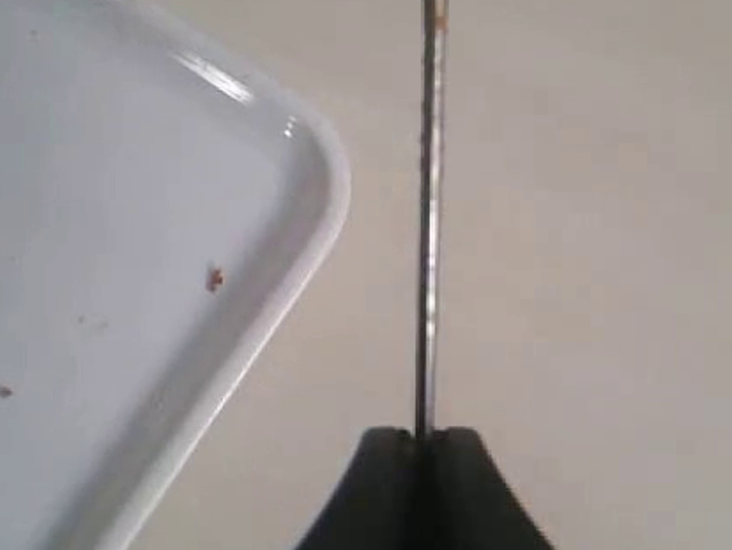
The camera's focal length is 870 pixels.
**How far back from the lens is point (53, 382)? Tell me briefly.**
Close to 23.7 centimetres.

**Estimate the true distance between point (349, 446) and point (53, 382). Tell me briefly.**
8.0 centimetres

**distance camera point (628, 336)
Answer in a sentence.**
It's 23.3 centimetres away.

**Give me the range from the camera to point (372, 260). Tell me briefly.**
24.0 centimetres or so.

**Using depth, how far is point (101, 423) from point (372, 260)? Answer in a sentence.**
It's about 8.3 centimetres.

